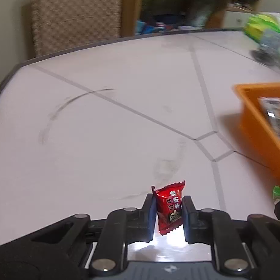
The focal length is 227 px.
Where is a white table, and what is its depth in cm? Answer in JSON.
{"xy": [100, 134], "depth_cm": 32.4}
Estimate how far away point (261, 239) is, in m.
0.074
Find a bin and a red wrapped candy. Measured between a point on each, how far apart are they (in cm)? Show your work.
Bin: pixel (252, 122), depth: about 34.0 cm
Red wrapped candy: pixel (169, 207), depth: about 14.7 cm
Difference in the image plane: about 15.1 cm
Depth difference = 34.0 - 14.7 = 19.3 cm
Distance = sqrt(difference in the image plane^2 + depth difference^2) = sqrt(15.1^2 + 19.3^2) = 24.5 cm
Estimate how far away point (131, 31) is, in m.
0.981
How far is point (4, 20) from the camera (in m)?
0.825
